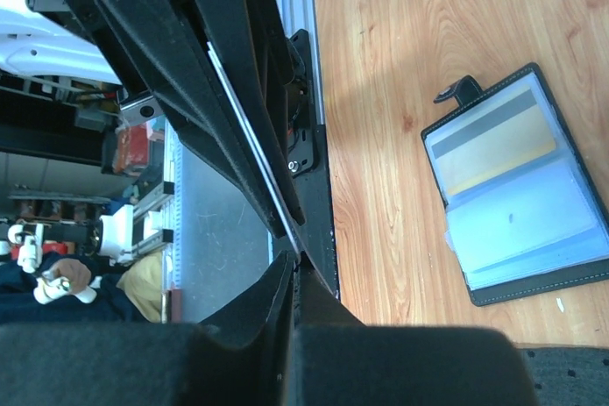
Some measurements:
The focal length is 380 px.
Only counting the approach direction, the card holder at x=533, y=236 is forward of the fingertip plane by 6.5 cm.
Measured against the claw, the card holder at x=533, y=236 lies right.
